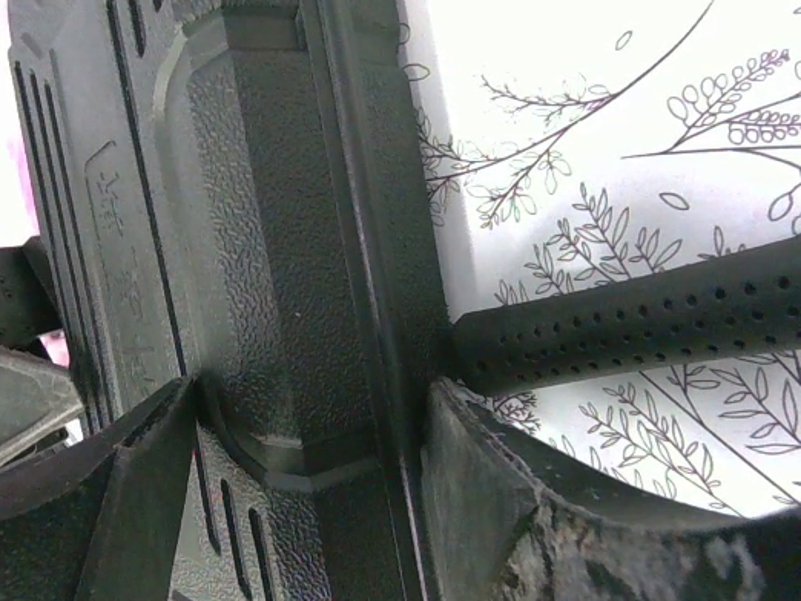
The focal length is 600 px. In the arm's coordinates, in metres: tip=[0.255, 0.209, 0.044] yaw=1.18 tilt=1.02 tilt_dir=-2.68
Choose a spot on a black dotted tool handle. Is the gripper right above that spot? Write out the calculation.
Black dotted tool handle: at (734, 304)
Where the gripper would land: (312, 390)
Error right in the picture ≈ 0.077 m
Error up in the picture ≈ 0.032 m
Picture right, in the arm's axes = (cos(yaw), sin(yaw)) = (cos(1.18), sin(1.18)) = (0.381, 0.925)
Picture up, in the arm's axes = (-sin(yaw), cos(yaw)) = (-0.925, 0.381)
Move = error right * picture right + error up * picture up = 0.077 * (0.381, 0.925) + 0.032 * (-0.925, 0.381) = (0.000, 0.083) m
Target = tip + move = (0.255, 0.209) + (0.000, 0.083) = (0.255, 0.292) m
Distance to move = sqrt(0.000^2 + 0.083^2) = 0.083 m
Lined up (within 0.02 m)? 0.083 >= 0.02, so no
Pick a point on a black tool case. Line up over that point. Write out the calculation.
Black tool case: at (220, 123)
Where the gripper would land: (312, 390)
Error right in the picture ≈ -0.004 m
Error up in the picture ≈ 0.062 m
Picture right, in the arm's axes = (cos(yaw), sin(yaw)) = (cos(1.18), sin(1.18)) = (0.381, 0.925)
Picture up, in the arm's axes = (-sin(yaw), cos(yaw)) = (-0.925, 0.381)
Move = error right * picture right + error up * picture up = -0.004 * (0.381, 0.925) + 0.062 * (-0.925, 0.381) = (-0.059, 0.020) m
Target = tip + move = (0.255, 0.209) + (-0.059, 0.020) = (0.196, 0.229) m
Distance to move = sqrt((-0.059)^2 + 0.020^2) = 0.062 m
Lined up before the move (within 0.02 m)? 0.062 >= 0.02, so no
